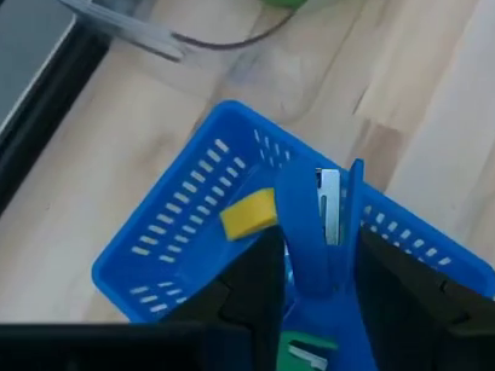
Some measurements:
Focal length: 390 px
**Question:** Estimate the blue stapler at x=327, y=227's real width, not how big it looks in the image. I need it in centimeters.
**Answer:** The blue stapler at x=327, y=227: about 2.0 centimeters.

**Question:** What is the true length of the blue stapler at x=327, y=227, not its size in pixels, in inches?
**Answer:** That's around 1.5 inches.

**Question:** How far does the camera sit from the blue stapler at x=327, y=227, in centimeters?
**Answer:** 10.7 centimeters from the camera.

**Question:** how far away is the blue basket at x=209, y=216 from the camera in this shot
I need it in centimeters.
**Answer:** 23.5 centimeters from the camera.

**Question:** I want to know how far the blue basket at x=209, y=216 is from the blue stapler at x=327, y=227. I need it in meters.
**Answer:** They're about 0.140 meters apart.

